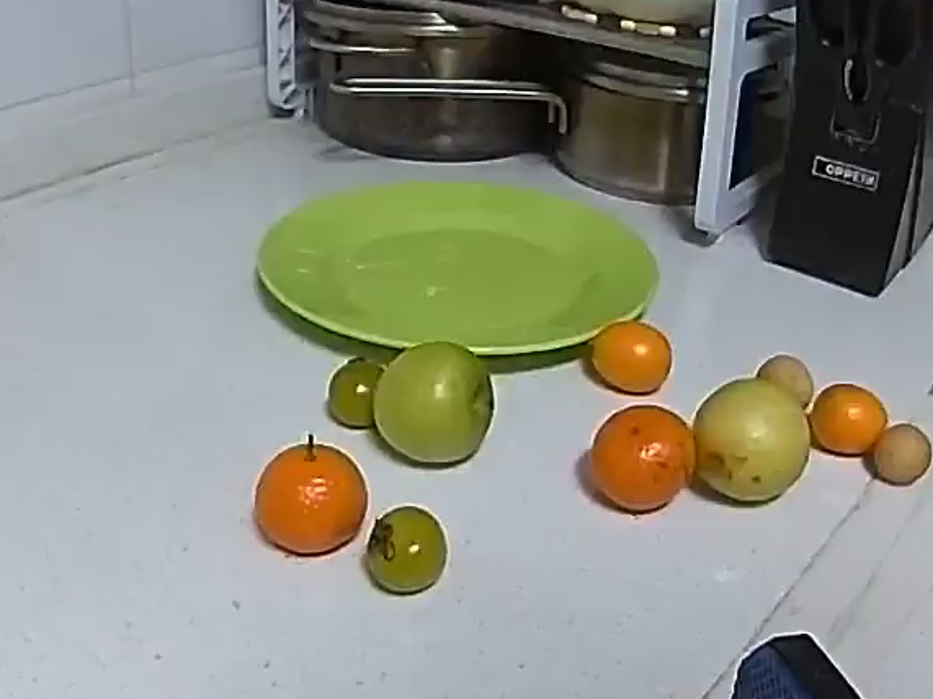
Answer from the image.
What gripper opening do I need for the green apple @ 433,392? About 4.8 centimeters.
Give the depth of the green plate relative to the camera. About 57.3 centimeters.
In this picture, how far from the camera is the green apple @ 433,392? About 39.7 centimeters.
